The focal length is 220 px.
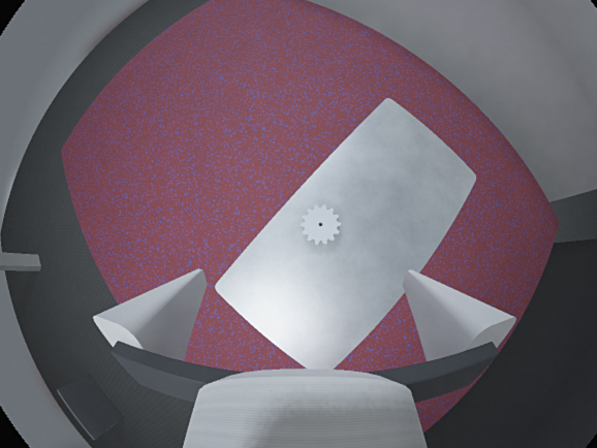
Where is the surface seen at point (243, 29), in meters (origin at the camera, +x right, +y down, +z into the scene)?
(-0.132, -0.442, 0.362)

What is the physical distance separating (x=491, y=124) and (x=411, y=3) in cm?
32.8

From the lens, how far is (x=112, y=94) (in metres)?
0.37

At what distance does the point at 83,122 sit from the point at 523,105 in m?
1.12

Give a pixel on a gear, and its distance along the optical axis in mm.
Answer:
[323,219], 282 mm

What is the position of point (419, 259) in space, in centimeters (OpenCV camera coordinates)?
(17.3, 5.2, 28.4)

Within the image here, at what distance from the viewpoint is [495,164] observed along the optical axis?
11.46 inches

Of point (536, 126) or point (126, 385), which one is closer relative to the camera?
point (536, 126)

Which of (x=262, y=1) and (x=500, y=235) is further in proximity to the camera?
(x=262, y=1)

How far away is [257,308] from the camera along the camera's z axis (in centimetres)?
29.2

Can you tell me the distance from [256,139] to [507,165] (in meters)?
0.47

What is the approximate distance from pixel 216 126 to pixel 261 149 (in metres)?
0.10

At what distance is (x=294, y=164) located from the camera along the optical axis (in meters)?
0.31

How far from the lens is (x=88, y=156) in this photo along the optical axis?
0.35m

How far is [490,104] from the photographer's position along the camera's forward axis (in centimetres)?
34.1

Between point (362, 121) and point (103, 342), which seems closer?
point (362, 121)

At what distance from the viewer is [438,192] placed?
0.29m

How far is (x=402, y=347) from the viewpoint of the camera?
0.891 feet
